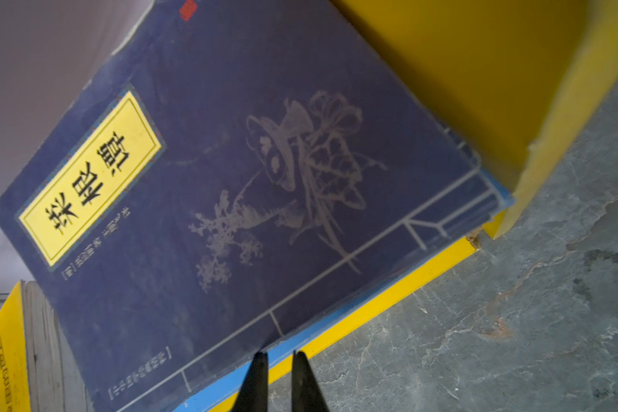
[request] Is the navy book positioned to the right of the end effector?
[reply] No.
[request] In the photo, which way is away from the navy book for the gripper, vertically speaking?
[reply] Down.
